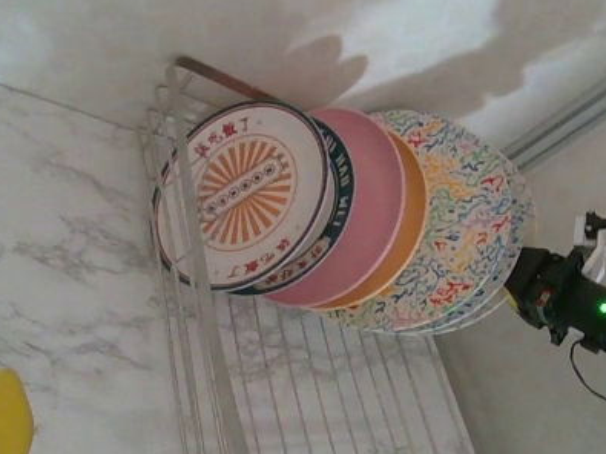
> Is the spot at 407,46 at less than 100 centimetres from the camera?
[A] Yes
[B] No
A
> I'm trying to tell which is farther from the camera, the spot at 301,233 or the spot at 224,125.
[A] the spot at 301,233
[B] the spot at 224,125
B
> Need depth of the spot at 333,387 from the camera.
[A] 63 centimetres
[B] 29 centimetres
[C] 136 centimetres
A
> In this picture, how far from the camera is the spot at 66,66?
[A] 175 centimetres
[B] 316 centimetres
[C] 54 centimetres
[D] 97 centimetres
C
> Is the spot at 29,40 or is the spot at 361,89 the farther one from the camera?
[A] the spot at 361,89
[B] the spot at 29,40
A
